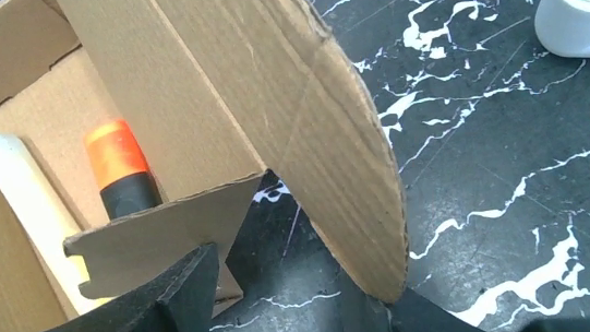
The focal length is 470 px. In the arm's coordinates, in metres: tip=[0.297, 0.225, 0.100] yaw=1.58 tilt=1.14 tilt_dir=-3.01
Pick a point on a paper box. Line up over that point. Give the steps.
Paper box: pixel (211, 61)
Going straight down, the gripper lands at: (324, 276)
Offset right in the image ≈ -0.006 m
Offset up in the image ≈ 0.045 m
Image right, in the arm's axes = (cos(yaw), sin(yaw)) = (cos(1.58), sin(1.58)) = (-0.009, 1.000)
Image up, in the arm's axes = (-sin(yaw), cos(yaw)) = (-1.000, -0.009)
Move = offset right · image right + offset up · image up = -0.006 · (-0.009, 1.000) + 0.045 · (-1.000, -0.009) = (-0.045, -0.006) m
New position = tip + move = (0.297, 0.225) + (-0.045, -0.006) = (0.252, 0.219) m
Length of the move = √((-0.045)² + (-0.006)²) = 0.045 m
Lined up before the move (within 0.02 m)? 0.045 ≥ 0.02, so no
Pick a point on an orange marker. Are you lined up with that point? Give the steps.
Orange marker: pixel (113, 152)
Going straight down, the gripper lands at: (324, 276)
Offset right in the image ≈ -0.102 m
Offset up in the image ≈ 0.063 m
Image right, in the arm's axes = (cos(yaw), sin(yaw)) = (cos(1.58), sin(1.58)) = (-0.009, 1.000)
Image up, in the arm's axes = (-sin(yaw), cos(yaw)) = (-1.000, -0.009)
Move = offset right · image right + offset up · image up = -0.102 · (-0.009, 1.000) + 0.063 · (-1.000, -0.009) = (-0.062, -0.103) m
New position = tip + move = (0.297, 0.225) + (-0.062, -0.103) = (0.235, 0.122) m
Length of the move = √((-0.062)² + (-0.103)²) = 0.120 m
Lined up (within 0.02 m)? 0.120 ≥ 0.02, so no
